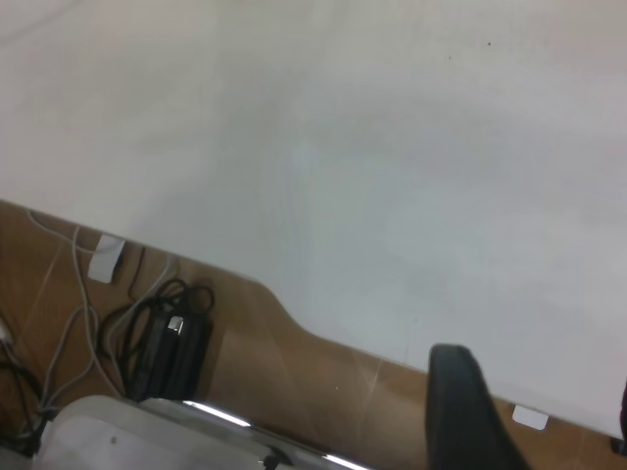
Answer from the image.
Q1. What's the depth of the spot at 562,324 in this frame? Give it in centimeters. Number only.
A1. 40

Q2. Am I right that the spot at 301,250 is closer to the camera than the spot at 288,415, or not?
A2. Yes

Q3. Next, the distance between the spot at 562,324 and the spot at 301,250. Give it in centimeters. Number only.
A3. 19

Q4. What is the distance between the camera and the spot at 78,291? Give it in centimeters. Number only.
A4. 158

